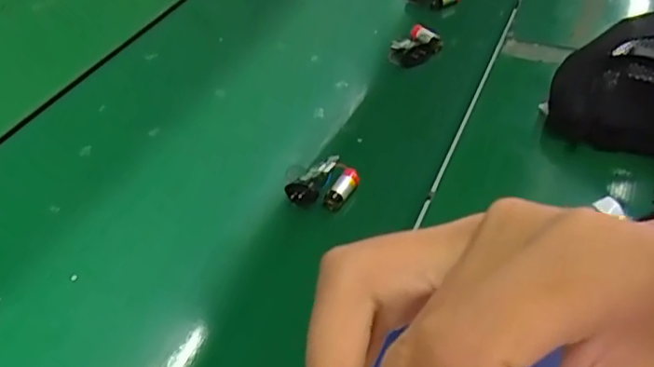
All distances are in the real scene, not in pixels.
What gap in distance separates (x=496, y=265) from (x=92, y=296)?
15.25 inches

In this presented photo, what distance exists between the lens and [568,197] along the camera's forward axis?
583mm

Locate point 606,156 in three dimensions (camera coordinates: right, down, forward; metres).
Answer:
(0.246, -0.023, 0.529)

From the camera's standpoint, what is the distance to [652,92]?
510 millimetres

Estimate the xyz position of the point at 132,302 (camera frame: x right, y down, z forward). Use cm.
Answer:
(-14.8, 9.0, 45.5)

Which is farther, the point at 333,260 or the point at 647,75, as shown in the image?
the point at 647,75

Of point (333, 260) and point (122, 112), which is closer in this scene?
point (333, 260)

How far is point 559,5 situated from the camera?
28.53 inches

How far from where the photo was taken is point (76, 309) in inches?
17.40

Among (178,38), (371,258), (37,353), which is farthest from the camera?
(178,38)

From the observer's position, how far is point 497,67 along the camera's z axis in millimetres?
631

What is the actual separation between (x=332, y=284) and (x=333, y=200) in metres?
0.330

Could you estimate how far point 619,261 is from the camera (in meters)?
0.131

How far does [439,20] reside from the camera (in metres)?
0.726

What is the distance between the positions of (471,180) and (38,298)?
41.1 cm

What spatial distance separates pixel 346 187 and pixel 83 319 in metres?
0.223

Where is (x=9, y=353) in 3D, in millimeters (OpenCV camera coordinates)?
(-225, 120, 424)

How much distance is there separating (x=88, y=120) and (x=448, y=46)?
38.1cm

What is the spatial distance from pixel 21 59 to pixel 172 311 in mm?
411

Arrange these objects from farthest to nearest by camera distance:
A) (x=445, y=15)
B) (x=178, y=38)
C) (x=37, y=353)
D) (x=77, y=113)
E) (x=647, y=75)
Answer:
(x=445, y=15), (x=178, y=38), (x=77, y=113), (x=647, y=75), (x=37, y=353)

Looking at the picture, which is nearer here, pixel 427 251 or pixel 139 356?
pixel 427 251

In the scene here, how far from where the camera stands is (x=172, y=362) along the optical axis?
38.8 cm

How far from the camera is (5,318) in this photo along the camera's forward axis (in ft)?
1.417
